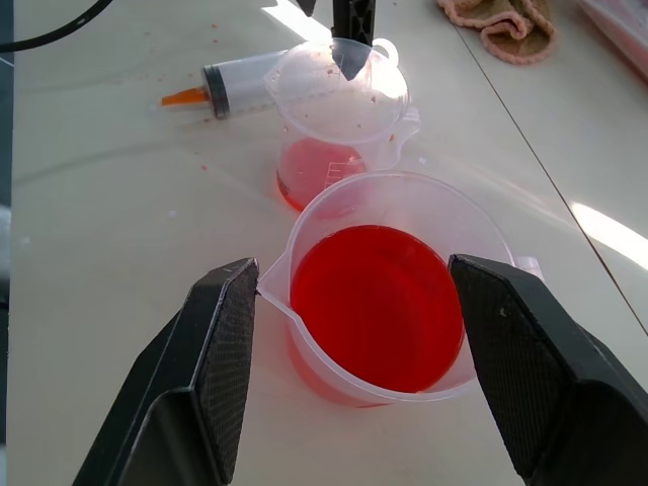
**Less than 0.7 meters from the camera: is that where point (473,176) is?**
Yes

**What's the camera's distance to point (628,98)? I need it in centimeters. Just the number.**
38.0

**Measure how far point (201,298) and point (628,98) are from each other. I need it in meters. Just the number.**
0.465

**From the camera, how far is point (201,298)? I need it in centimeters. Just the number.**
7.2

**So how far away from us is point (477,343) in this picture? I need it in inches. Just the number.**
3.4

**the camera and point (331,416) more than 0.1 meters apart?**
Yes

